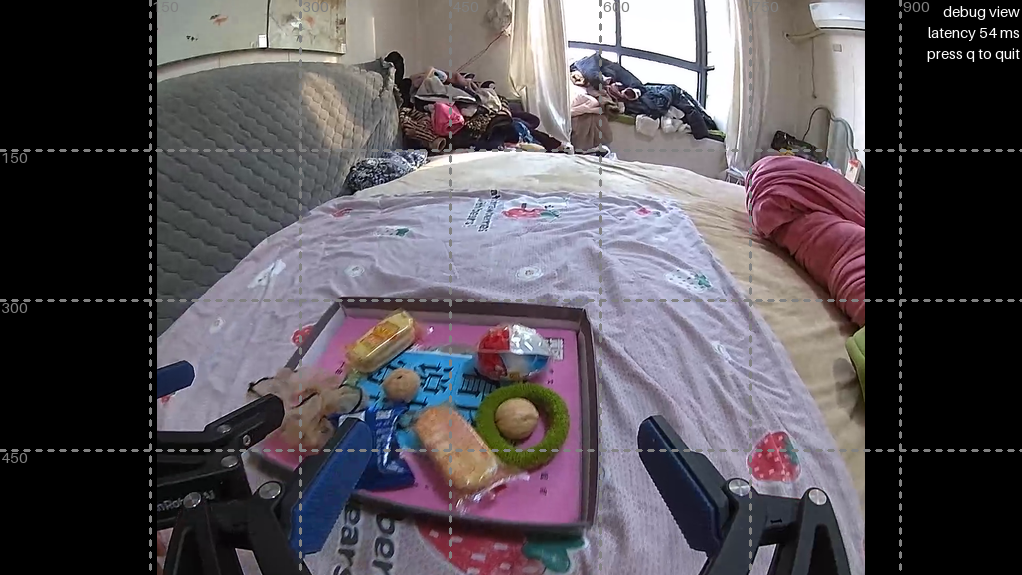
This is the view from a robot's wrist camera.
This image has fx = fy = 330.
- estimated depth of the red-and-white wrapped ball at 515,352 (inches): 10.6
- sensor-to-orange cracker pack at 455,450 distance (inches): 8.0
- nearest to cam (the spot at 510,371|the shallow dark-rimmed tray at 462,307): spot at 510,371
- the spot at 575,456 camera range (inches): 8.8
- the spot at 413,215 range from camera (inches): 26.4
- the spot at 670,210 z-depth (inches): 28.2
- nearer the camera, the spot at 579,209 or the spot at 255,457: spot at 255,457
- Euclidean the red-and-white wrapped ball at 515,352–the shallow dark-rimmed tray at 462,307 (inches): 4.6
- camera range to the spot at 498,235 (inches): 21.7
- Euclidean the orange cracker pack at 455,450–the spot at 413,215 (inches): 22.3
